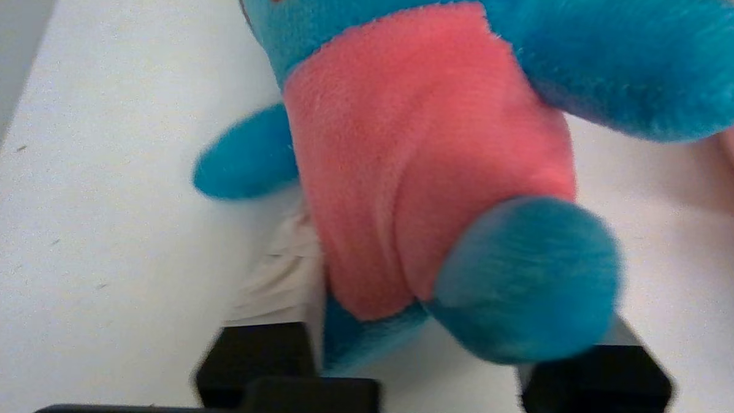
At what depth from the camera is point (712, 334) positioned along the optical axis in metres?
0.149

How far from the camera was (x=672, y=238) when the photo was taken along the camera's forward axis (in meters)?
0.162

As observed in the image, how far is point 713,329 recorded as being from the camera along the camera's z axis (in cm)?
14.9

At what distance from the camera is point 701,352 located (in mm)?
146

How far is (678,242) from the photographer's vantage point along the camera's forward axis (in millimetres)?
162

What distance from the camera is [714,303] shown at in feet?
0.502

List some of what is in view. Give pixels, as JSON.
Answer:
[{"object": "blue toy", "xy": [436, 169]}]

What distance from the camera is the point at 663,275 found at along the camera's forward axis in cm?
15.7
